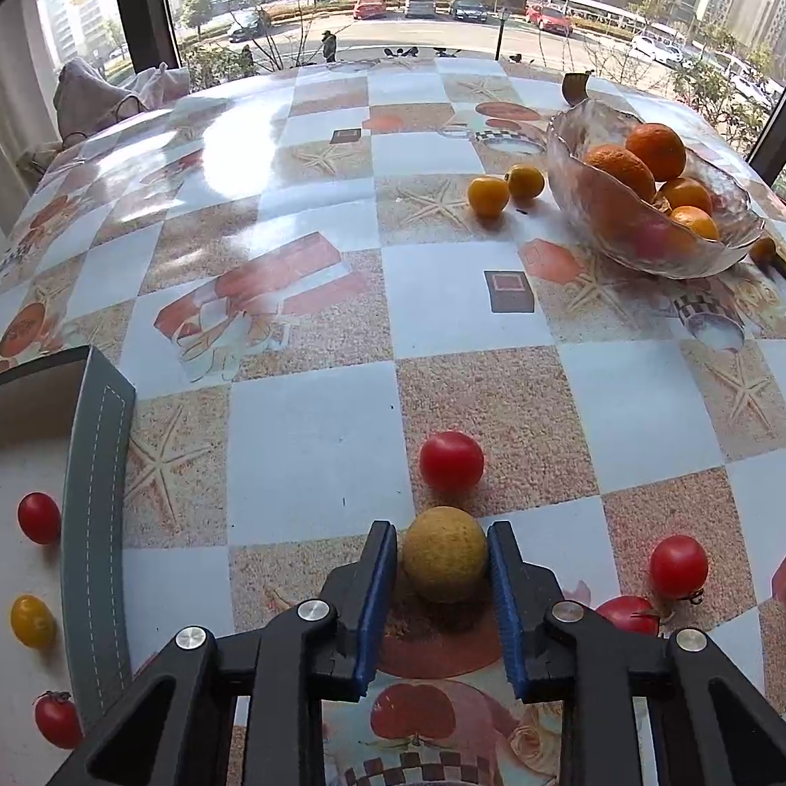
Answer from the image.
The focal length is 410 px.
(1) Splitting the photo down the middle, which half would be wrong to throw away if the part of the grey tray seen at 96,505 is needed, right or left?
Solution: left
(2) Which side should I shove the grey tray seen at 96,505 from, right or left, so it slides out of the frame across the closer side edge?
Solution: right
